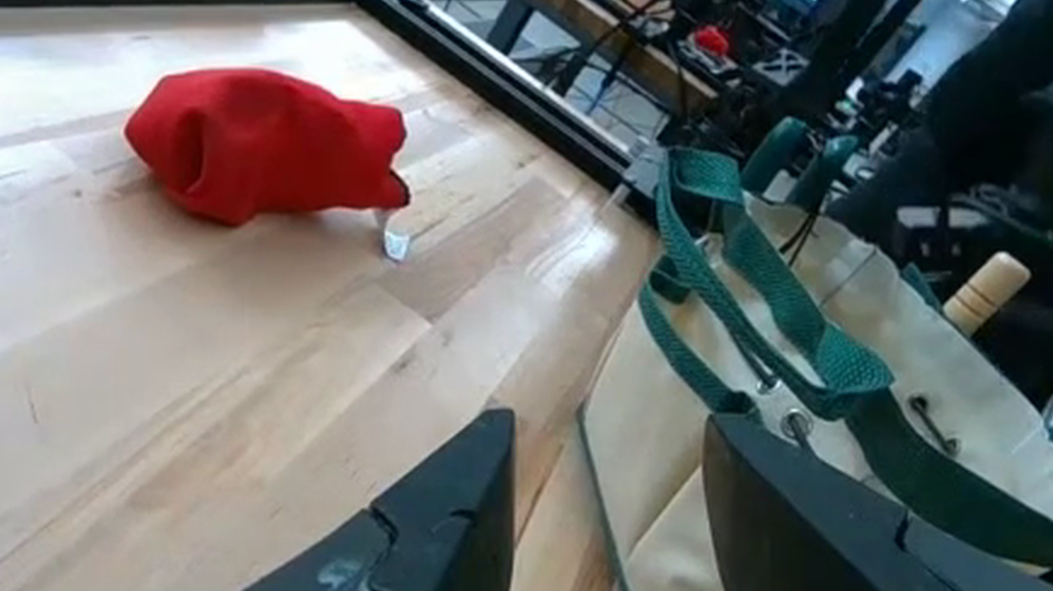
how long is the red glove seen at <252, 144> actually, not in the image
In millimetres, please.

125 mm or so.

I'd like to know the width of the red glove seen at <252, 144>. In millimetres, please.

Approximately 64 mm.

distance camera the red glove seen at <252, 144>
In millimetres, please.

Roughly 346 mm from the viewpoint.

